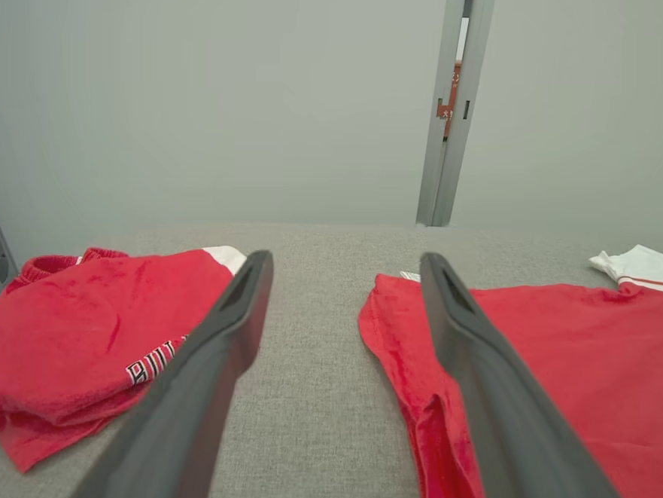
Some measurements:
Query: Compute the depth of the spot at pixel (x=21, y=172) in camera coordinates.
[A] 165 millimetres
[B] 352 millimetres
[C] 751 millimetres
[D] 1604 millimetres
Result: [C] 751 millimetres
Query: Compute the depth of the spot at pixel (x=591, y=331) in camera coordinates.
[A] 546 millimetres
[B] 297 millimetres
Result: [B] 297 millimetres
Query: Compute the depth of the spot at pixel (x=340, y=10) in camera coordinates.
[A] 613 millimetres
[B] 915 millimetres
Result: [A] 613 millimetres
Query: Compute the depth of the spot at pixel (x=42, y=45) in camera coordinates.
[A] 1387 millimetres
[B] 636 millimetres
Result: [B] 636 millimetres
